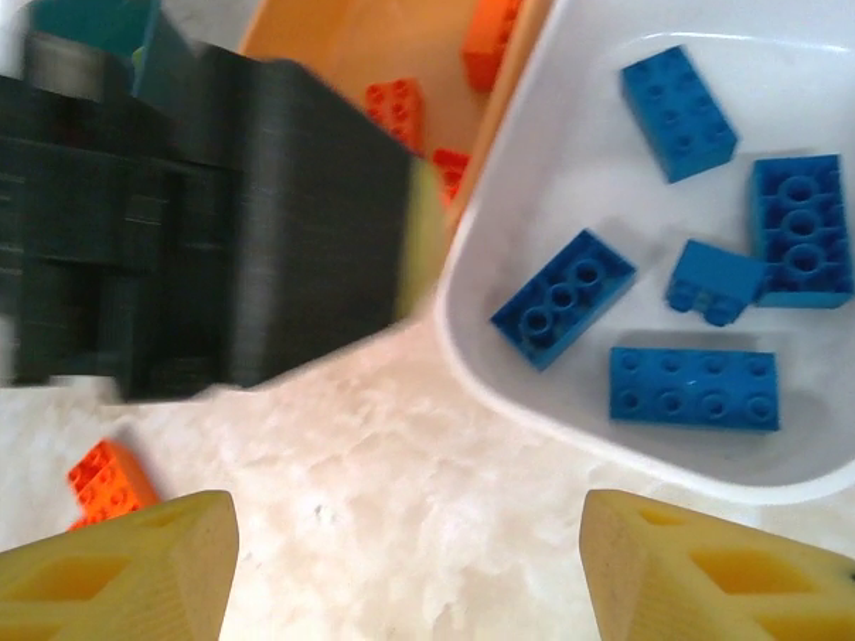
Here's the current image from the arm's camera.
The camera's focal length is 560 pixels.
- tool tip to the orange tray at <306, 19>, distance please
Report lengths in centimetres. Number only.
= 34.7
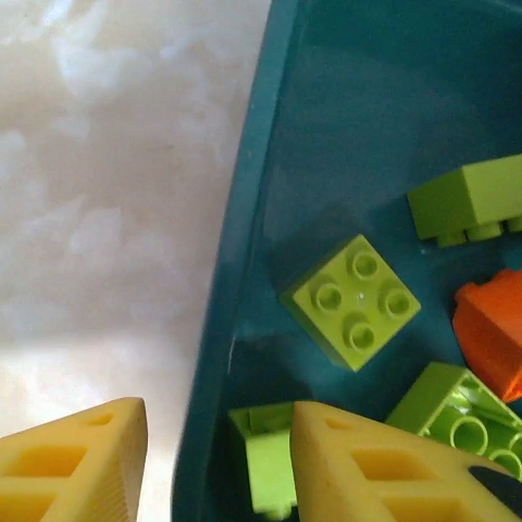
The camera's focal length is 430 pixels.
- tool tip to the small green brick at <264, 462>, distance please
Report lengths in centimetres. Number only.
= 3.0
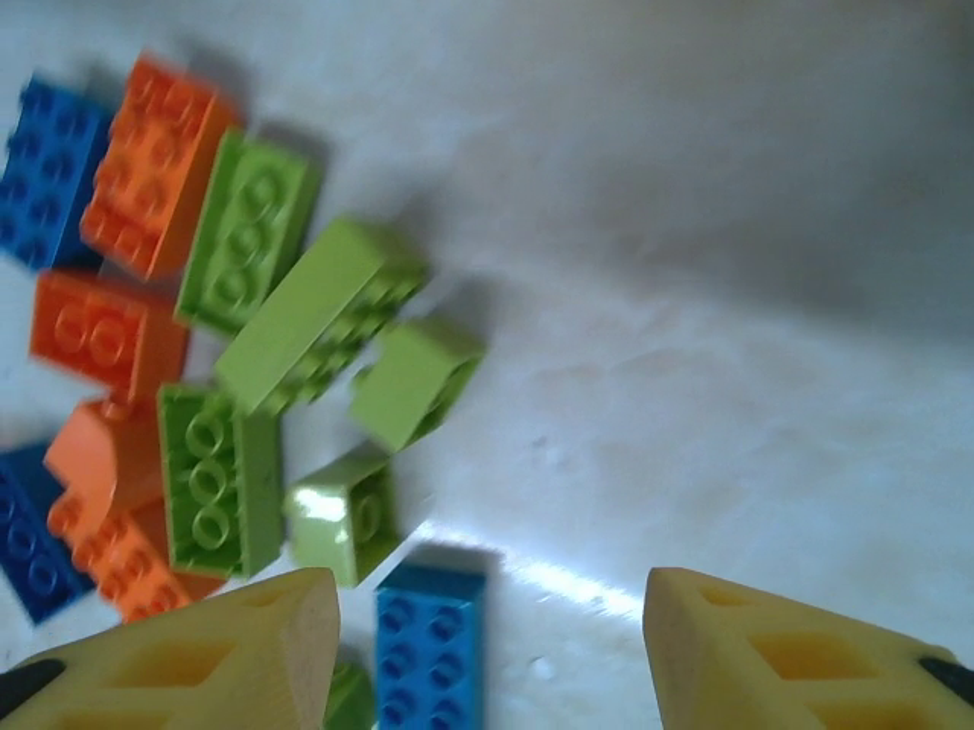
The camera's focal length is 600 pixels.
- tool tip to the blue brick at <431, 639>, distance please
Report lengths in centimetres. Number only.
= 10.1
